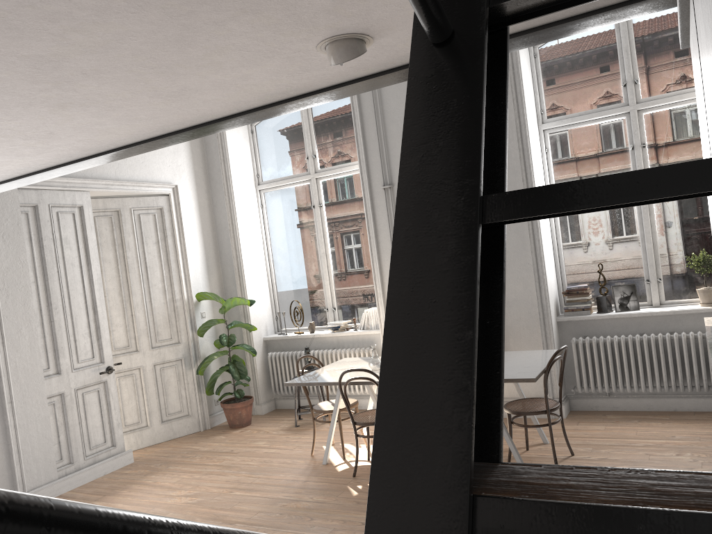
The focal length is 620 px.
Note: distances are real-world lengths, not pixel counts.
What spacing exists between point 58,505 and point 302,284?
7.72 metres

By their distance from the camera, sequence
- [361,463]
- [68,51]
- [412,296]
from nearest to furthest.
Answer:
[412,296], [68,51], [361,463]

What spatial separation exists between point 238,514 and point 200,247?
378 centimetres

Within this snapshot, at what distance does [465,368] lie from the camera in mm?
463

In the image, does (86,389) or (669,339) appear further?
(86,389)

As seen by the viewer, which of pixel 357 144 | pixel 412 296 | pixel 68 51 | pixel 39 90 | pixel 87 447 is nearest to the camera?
pixel 412 296

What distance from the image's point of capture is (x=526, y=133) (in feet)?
19.4

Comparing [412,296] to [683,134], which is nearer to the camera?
[412,296]

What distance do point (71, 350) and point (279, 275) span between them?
112 inches

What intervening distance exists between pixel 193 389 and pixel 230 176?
263 cm

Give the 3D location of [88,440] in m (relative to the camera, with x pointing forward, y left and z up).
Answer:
(6.00, 2.60, -1.64)

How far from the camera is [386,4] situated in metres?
1.67

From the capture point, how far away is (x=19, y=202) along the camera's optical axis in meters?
5.61

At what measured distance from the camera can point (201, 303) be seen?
295 inches

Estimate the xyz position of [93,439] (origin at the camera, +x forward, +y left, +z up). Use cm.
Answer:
(605, 258, -164)

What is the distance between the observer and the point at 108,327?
6310 mm

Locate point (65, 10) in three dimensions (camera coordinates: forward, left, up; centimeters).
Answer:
(146, 69, 62)

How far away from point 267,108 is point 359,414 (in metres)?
3.42

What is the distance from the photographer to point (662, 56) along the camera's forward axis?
5780 millimetres

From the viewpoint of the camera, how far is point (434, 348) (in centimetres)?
48

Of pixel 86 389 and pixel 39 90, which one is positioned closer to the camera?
pixel 39 90

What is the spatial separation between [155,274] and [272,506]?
3.41 metres

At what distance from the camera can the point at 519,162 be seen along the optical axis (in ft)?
19.6
